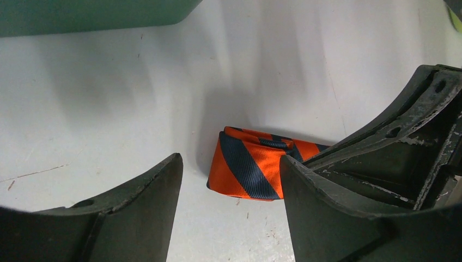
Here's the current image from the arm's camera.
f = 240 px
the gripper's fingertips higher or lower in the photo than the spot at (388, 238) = higher
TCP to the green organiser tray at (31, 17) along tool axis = 0.04 m
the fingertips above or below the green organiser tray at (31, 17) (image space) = below
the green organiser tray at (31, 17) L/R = left
